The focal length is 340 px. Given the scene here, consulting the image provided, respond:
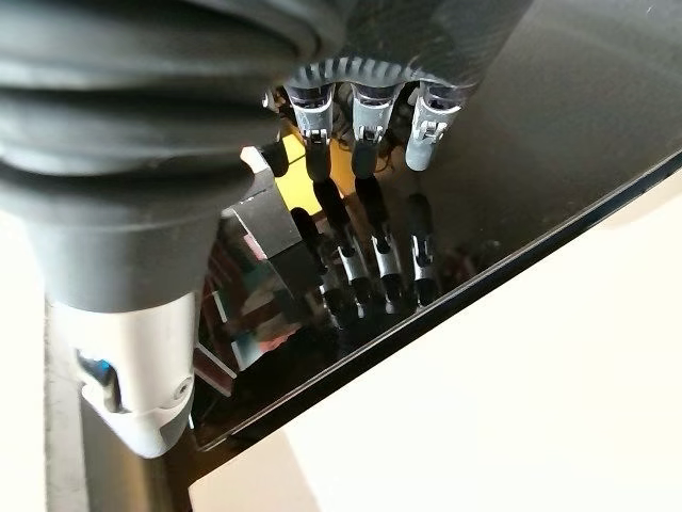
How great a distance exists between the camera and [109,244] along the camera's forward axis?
46 millimetres

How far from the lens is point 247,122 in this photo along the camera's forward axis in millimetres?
47

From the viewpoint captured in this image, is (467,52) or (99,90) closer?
(99,90)

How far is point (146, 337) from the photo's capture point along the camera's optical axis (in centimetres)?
6.1

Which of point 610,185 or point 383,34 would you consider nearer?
point 383,34

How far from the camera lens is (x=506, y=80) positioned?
0.451 ft

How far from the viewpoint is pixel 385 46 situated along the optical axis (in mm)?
63

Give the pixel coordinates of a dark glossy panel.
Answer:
(555, 129)

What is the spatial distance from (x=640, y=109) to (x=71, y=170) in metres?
0.17

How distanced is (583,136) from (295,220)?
0.11 meters

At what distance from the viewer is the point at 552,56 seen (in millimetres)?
136

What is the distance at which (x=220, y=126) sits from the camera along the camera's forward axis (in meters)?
0.04

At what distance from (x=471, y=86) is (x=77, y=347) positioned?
0.11 metres

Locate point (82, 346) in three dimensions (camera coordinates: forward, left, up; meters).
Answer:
(0.062, 0.044, -0.014)

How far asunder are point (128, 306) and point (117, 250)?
12mm

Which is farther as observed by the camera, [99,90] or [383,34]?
[383,34]

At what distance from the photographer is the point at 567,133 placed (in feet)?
0.41

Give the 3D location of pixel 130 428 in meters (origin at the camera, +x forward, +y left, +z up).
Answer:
(0.076, 0.044, -0.035)
